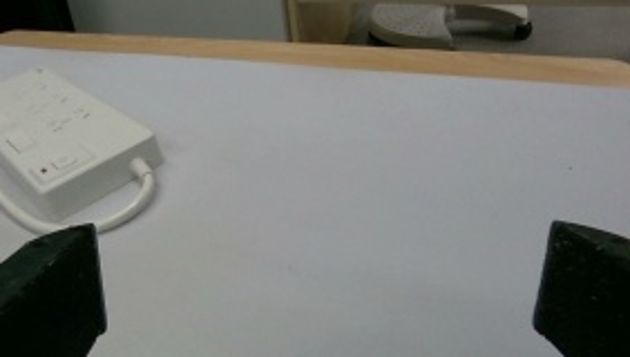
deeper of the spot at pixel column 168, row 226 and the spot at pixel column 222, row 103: The spot at pixel column 222, row 103.
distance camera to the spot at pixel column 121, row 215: 28.9 cm.
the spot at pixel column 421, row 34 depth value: 178.6 cm.
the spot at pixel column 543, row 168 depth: 30.5 cm.
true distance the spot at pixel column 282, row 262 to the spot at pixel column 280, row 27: 143.2 cm.
